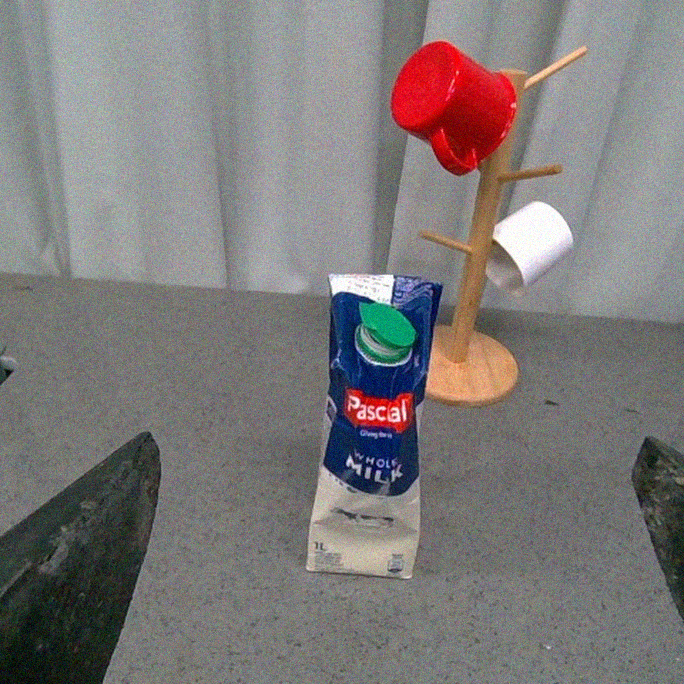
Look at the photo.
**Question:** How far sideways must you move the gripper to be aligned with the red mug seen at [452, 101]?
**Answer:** Right by 7.0 centimeters

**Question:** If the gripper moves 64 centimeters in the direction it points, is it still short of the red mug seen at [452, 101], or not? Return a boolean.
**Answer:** False

